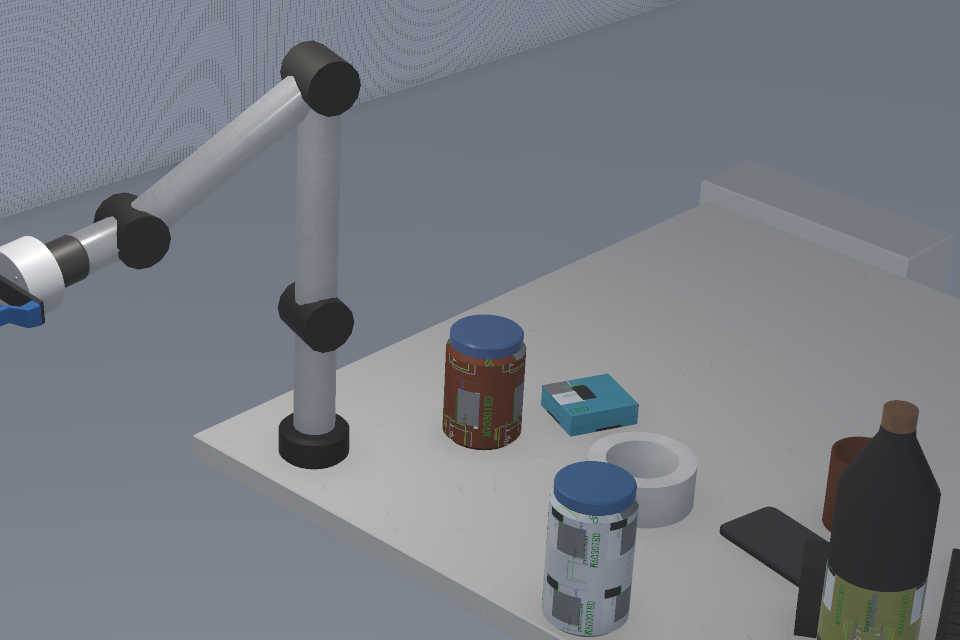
By what amount is the box at 589,404 deeper than the bottle at 881,536?
2 ft.
I want to know how far the jar at 484,382 is from the camera.
8 ft.
distance camera point 569,417
8 ft.
